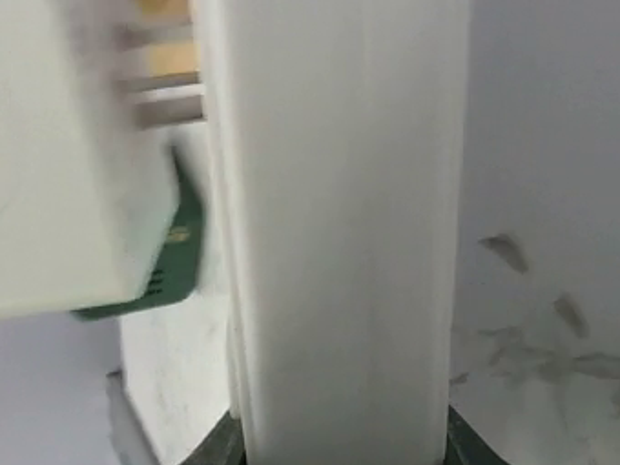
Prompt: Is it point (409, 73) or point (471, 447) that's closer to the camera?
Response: point (409, 73)

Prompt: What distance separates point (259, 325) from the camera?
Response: 8.7 centimeters

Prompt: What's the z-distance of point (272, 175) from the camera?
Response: 8.1 centimeters

